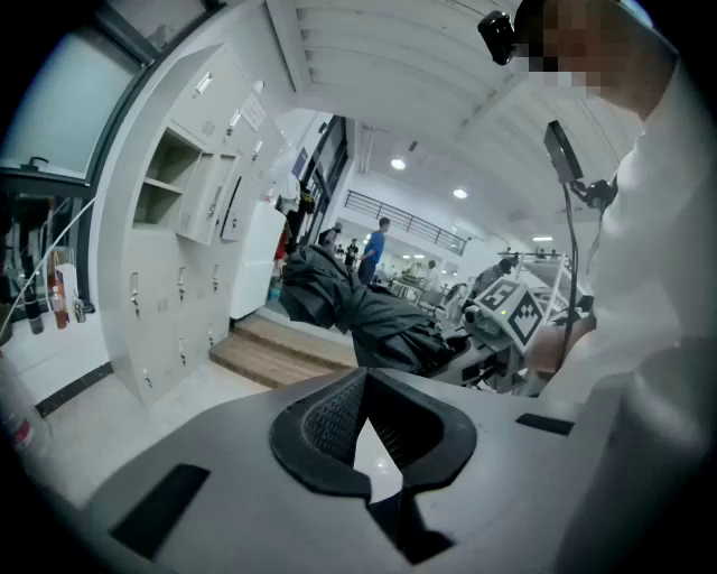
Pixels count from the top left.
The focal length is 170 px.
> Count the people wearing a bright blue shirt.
One person
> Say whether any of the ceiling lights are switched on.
Yes, some ceiling lights are on.
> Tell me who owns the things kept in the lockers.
Can't tell from the photo
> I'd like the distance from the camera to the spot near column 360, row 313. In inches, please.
I'd say 8.0 inches.
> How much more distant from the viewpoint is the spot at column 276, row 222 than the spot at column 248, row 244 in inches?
It's 10.9 inches farther away.
